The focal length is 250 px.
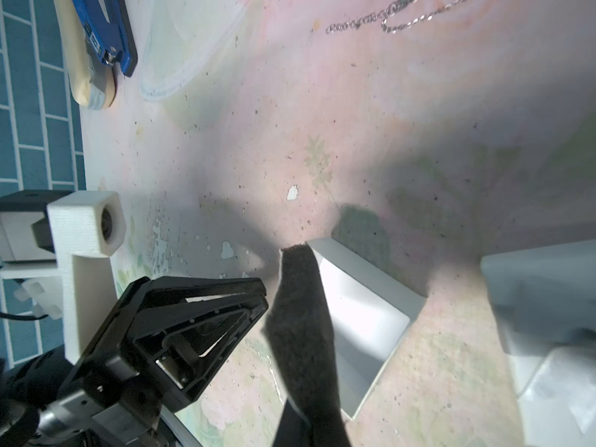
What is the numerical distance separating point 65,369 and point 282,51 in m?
0.240

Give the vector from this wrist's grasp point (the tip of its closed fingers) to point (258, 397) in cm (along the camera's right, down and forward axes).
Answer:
(-4.2, 10.5, 14.8)

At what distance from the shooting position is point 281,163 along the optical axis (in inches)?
7.96

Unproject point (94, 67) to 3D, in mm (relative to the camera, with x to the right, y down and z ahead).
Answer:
(-277, -198, 358)

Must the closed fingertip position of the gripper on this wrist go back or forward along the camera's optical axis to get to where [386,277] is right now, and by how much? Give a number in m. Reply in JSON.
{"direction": "forward", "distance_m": 0.056}

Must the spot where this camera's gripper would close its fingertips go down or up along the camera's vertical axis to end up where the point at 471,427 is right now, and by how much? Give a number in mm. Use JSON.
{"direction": "down", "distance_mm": 50}

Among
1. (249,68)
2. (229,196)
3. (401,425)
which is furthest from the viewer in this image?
(229,196)

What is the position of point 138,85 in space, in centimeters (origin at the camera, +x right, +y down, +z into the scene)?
(-21.2, -17.1, 34.8)

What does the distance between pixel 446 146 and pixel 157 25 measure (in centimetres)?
34.9

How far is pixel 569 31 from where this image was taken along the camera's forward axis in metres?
0.102

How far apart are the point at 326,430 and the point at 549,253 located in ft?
0.362

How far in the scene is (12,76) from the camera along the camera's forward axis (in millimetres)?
491

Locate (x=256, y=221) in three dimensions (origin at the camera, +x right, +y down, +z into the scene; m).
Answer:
(-0.037, -0.001, 0.225)

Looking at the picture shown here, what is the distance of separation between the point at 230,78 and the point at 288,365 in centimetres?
23.7

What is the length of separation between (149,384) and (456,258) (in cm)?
19.2

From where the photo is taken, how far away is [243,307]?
17.4cm

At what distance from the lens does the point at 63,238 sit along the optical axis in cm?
13.2

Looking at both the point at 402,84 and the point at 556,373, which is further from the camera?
the point at 402,84

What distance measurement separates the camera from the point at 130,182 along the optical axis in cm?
39.4

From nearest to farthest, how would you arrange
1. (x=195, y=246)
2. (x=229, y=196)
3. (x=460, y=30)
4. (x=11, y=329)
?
1. (x=460, y=30)
2. (x=229, y=196)
3. (x=195, y=246)
4. (x=11, y=329)

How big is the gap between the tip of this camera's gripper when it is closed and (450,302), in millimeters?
90

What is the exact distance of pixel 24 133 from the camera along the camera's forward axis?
0.507m

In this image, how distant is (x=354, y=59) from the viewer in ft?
0.525

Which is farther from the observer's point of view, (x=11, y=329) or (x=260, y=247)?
(x=11, y=329)

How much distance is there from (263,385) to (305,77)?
250mm

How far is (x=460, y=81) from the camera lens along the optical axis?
0.126m

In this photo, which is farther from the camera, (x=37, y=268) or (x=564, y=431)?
(x=37, y=268)
